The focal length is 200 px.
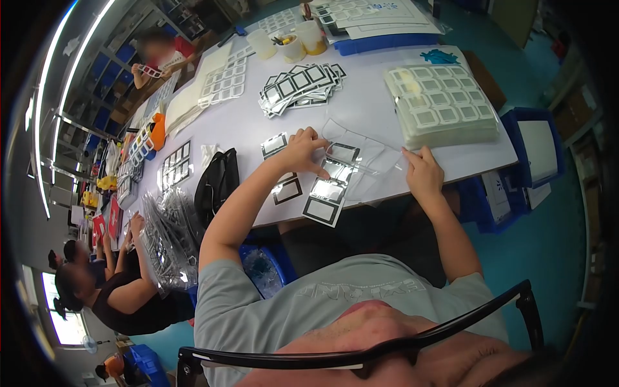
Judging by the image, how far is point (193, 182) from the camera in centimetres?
63.4

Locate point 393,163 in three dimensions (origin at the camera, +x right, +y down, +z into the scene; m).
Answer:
(0.204, -0.081, 0.456)

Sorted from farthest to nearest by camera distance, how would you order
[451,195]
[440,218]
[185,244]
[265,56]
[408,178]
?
[265,56], [451,195], [185,244], [408,178], [440,218]

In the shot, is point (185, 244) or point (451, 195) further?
point (451, 195)

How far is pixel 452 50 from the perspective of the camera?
18.63 inches

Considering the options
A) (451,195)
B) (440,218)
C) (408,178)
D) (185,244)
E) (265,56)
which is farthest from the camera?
(265,56)

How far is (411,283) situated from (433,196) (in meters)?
0.191

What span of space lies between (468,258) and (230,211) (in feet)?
1.785

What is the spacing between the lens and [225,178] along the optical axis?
562mm

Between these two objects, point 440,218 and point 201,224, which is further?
point 201,224

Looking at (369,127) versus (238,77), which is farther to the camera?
(238,77)

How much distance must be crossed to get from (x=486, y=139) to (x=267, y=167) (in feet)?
1.942

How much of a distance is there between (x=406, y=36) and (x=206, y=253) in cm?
90.5

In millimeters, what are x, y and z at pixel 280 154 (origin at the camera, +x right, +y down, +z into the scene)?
(-69, -95, 446)

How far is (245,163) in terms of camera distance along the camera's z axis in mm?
590

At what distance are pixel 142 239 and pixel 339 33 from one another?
3.465 ft

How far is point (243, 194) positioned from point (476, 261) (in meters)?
0.571

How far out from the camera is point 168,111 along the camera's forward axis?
82.4 centimetres

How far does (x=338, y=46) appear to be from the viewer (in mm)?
549

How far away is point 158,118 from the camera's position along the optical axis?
790 millimetres

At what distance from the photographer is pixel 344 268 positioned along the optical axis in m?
0.445

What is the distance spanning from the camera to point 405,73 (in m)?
0.439

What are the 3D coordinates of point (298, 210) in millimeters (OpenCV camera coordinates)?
(-33, 36, 507)
